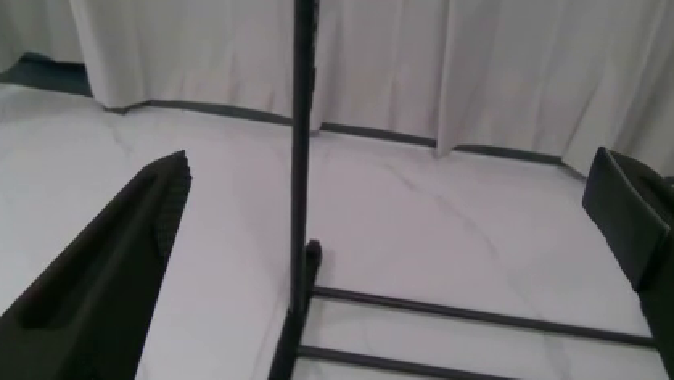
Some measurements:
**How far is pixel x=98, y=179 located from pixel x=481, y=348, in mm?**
The distance of pixel x=98, y=179 from pixel x=481, y=348 is about 970 mm.

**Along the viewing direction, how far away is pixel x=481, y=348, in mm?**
The camera is separated from pixel x=481, y=348 by 975 mm.

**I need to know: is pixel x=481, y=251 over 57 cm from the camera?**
yes

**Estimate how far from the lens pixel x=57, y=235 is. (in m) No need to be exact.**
Seen from the camera, pixel x=57, y=235 lies at a depth of 1.12 m.

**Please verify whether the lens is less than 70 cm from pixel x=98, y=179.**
no

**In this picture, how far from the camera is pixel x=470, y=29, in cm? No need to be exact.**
The depth of pixel x=470, y=29 is 132 cm.

